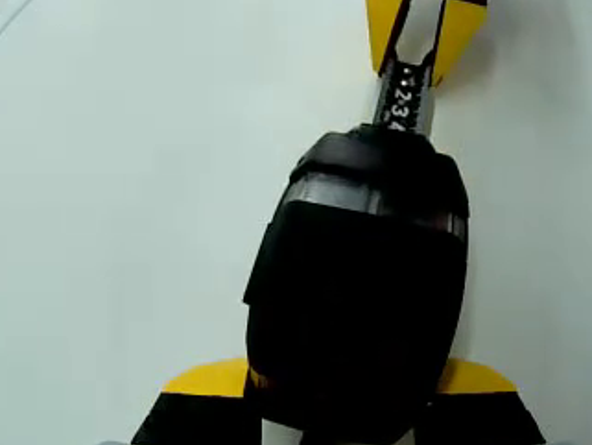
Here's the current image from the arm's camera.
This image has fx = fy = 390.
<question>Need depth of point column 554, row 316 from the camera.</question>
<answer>roughly 14.2 cm</answer>
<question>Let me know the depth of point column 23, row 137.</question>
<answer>roughly 21.7 cm</answer>
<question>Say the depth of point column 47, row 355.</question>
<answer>roughly 15.7 cm</answer>
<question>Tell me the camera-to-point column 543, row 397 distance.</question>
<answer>roughly 12.8 cm</answer>
